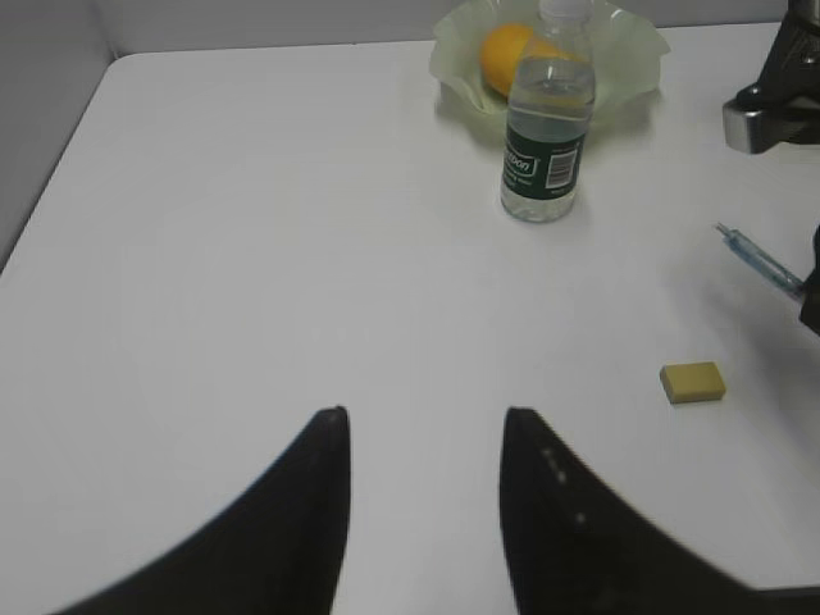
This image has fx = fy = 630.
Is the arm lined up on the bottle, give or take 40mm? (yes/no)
no
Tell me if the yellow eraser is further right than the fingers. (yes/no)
yes
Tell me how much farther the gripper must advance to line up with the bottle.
around 340mm
